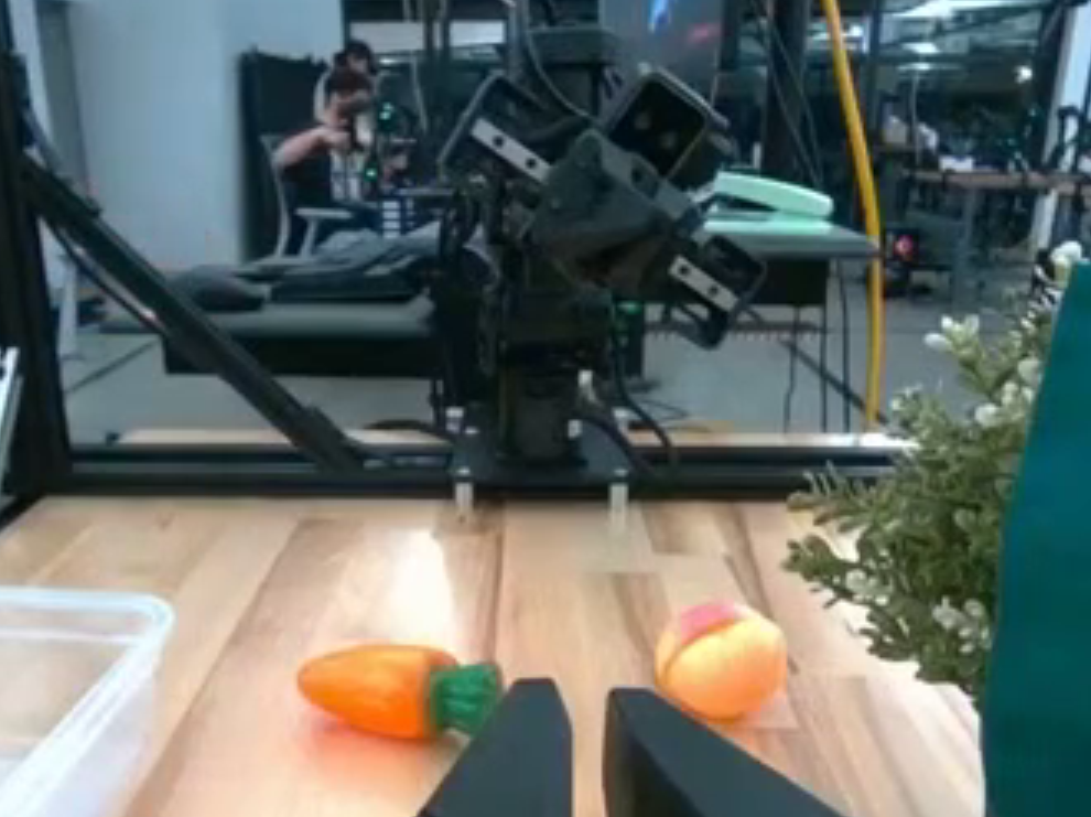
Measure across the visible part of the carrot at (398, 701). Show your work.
Real size ≈ 3.7 cm
Endpoints: (398, 646), (398, 735)
Size in the image = 735 - 646 = 89 px
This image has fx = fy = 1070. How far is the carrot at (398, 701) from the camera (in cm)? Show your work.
Distance from the camera = focal length * real size / size in the image = 1070 * 3.7 / 89 = 44.5 cm
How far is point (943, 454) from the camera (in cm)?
28.4
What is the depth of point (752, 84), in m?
1.055
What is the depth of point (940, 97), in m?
4.317
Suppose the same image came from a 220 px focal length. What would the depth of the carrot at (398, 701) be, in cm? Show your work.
Distance from the camera = focal length * real size / size in the image = 220 * 3.7 / 89 = 9.1 cm
